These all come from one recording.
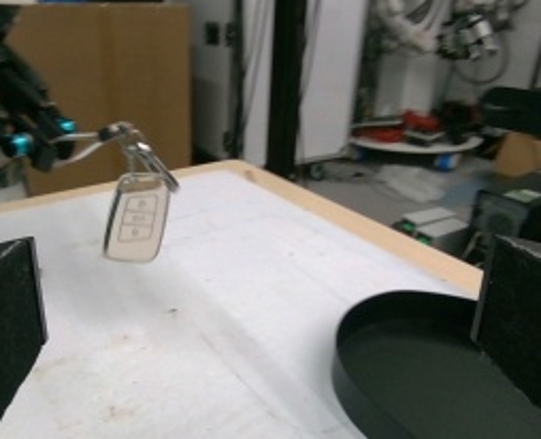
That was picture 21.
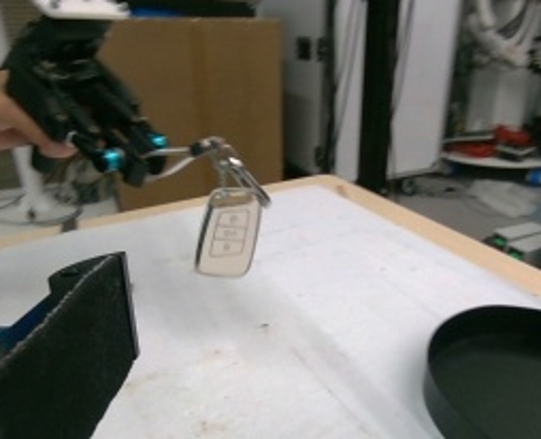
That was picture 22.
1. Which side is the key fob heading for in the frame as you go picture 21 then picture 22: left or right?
right
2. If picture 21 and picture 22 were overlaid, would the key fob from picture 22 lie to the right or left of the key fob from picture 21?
right
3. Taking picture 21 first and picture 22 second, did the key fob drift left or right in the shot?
right
